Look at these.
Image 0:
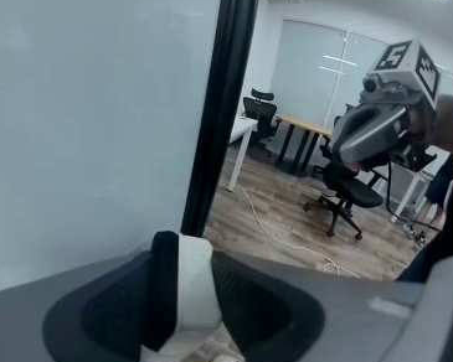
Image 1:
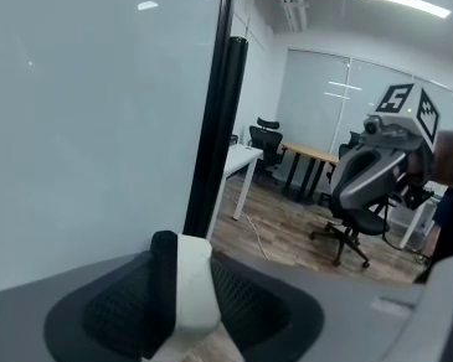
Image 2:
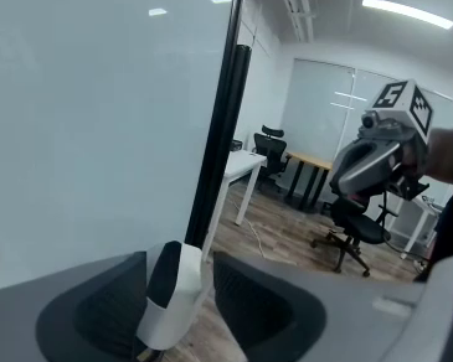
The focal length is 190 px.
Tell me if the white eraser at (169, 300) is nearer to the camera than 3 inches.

no

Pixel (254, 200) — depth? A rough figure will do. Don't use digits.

one hundred nine inches

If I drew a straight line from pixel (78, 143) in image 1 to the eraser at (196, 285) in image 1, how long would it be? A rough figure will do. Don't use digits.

four inches

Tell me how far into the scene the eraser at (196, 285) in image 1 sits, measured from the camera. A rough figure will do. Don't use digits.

four inches

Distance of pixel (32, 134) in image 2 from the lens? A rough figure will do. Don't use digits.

two inches

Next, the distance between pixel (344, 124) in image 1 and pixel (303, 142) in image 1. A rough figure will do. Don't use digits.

thirty inches

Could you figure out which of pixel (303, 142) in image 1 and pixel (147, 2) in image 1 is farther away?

pixel (303, 142) in image 1

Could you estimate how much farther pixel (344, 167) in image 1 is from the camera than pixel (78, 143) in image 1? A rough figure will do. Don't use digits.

eight inches

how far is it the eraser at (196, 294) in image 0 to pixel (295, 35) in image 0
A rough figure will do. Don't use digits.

one hundred fifty-two inches

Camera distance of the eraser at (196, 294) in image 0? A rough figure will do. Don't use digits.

four inches

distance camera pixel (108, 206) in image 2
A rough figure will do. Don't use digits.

four inches

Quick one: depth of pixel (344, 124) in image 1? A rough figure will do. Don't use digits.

one hundred nineteen inches

